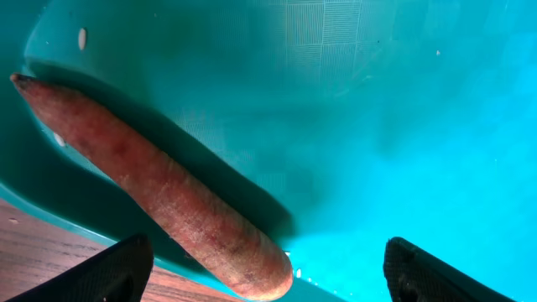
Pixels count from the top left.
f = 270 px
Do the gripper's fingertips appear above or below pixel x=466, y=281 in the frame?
above
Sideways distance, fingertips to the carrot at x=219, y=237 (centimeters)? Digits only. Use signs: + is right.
-1.7
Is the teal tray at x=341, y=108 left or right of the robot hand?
right
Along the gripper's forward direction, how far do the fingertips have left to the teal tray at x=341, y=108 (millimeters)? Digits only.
35
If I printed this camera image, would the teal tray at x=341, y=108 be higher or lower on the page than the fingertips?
higher
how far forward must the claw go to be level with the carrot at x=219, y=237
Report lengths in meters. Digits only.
0.005
